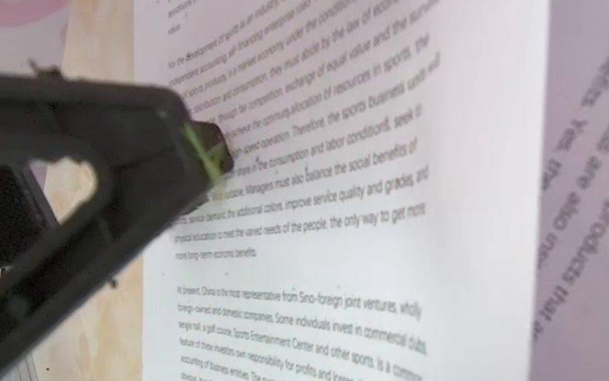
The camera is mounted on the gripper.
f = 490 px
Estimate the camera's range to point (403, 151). 10.3 centimeters
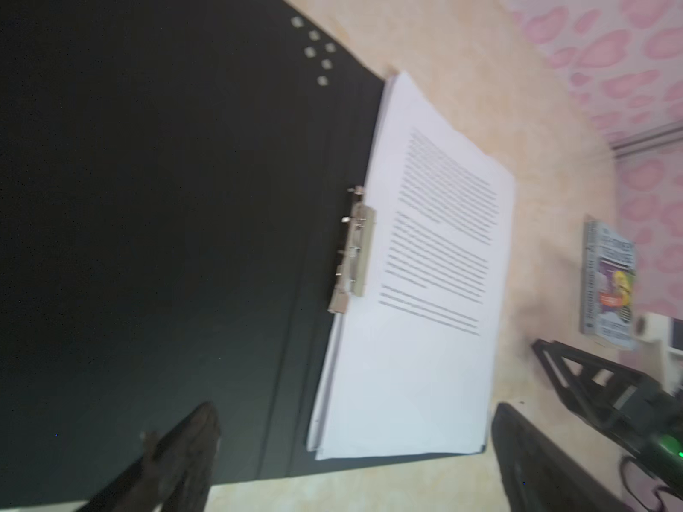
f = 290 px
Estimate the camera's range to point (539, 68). 46.0 centimeters
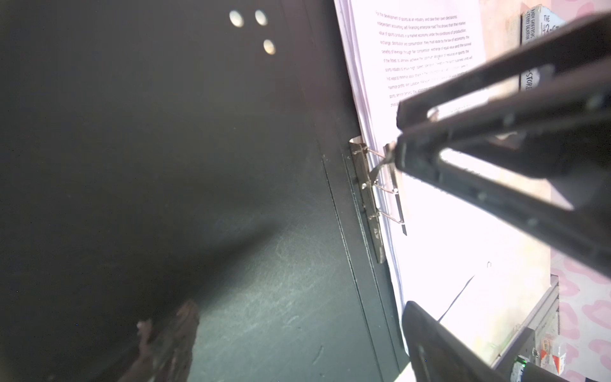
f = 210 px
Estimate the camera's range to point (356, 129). 16.4 centimeters
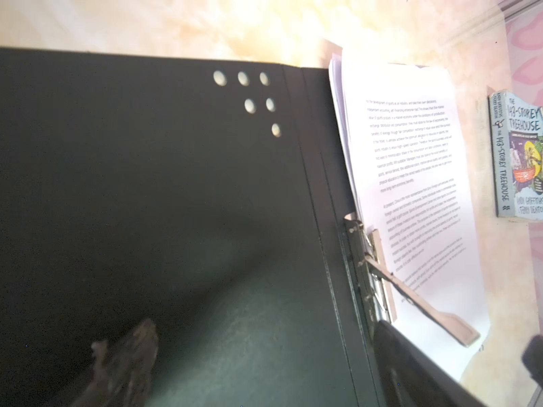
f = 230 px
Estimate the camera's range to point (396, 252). 20.7 centimeters
